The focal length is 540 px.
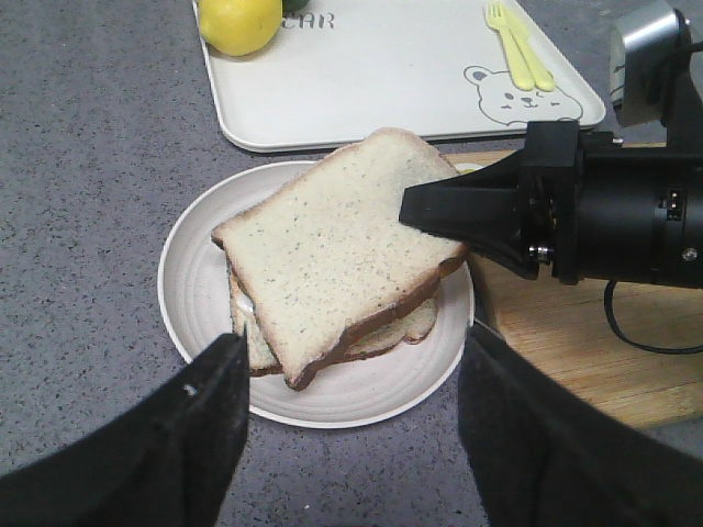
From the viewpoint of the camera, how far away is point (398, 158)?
319mm

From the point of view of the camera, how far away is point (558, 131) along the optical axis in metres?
0.216

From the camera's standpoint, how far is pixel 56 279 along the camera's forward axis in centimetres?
33.5

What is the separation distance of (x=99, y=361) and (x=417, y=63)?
0.403 m

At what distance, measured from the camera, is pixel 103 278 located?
0.341 m

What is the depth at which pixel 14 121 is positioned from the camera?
410mm

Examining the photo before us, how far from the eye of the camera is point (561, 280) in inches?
9.99

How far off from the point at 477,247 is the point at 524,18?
0.452 metres

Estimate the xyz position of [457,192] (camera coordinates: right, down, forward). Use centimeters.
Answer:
(5.4, -2.4, 27.6)

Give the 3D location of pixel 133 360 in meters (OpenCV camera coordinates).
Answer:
(-0.126, 0.070, 0.312)

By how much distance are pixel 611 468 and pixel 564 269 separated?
0.191 meters

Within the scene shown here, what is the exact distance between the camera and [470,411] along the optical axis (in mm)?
111

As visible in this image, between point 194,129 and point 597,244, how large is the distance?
322mm

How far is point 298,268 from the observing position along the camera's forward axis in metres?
0.303

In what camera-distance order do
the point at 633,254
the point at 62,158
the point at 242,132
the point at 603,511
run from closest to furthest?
the point at 603,511 < the point at 633,254 < the point at 62,158 < the point at 242,132

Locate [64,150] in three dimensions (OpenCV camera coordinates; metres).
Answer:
(-0.212, -0.065, 0.400)

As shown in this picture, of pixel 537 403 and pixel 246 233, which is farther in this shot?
pixel 246 233

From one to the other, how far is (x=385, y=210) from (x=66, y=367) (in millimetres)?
198

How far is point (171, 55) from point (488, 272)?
340 millimetres

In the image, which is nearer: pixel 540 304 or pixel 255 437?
pixel 255 437

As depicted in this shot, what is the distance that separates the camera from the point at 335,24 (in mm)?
565

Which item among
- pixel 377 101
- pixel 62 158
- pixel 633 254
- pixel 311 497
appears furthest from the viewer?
pixel 377 101
